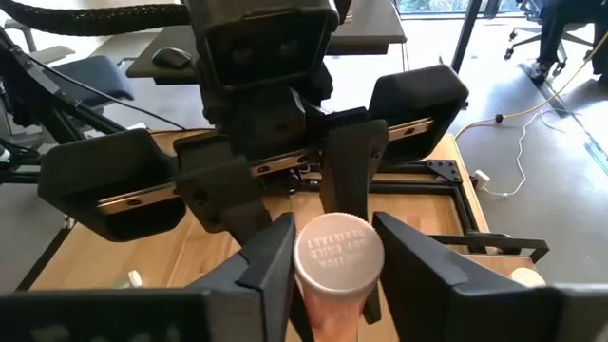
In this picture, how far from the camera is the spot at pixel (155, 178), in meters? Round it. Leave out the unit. 0.13
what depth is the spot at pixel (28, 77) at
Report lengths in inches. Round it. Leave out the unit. 18
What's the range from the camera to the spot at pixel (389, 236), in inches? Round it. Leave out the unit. 4
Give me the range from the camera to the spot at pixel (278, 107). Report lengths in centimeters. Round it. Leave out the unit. 14
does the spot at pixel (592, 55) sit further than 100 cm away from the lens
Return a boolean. true
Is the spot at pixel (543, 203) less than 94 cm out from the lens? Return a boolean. false
